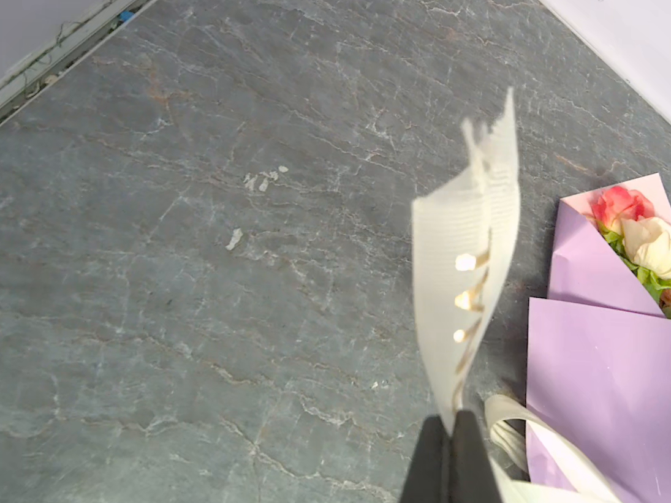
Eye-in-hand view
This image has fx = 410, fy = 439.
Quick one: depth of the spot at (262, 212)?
372 millimetres

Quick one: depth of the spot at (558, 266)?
390 millimetres

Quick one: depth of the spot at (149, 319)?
344 millimetres

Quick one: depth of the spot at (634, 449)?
370 millimetres

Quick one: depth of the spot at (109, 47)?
374 millimetres

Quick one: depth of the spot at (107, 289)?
343 millimetres

